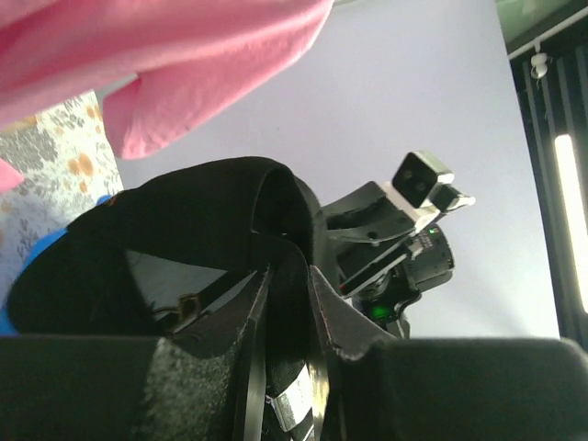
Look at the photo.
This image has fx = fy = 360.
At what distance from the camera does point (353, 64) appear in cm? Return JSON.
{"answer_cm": 84}
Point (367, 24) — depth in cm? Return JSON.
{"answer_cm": 83}
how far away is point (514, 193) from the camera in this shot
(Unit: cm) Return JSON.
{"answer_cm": 87}
